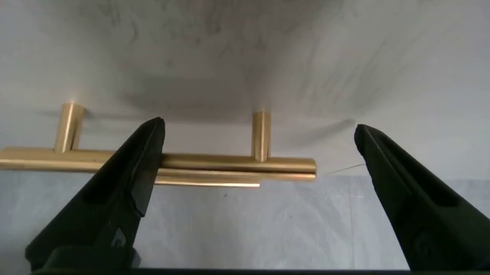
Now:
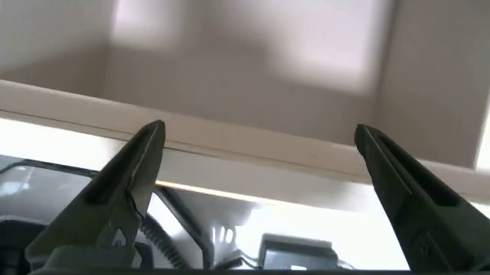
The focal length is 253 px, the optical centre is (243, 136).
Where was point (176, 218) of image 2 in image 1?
out of view
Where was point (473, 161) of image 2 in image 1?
out of view
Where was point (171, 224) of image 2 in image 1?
out of view
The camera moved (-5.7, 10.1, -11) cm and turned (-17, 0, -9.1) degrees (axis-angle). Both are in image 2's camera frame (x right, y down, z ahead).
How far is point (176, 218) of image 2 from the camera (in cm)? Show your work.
Match in image 1: out of view, so can't triangulate
Estimated depth ≈ 29.5 cm
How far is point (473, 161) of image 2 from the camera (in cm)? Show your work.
Match in image 1: out of view, so can't triangulate
Estimated depth ≈ 16.8 cm
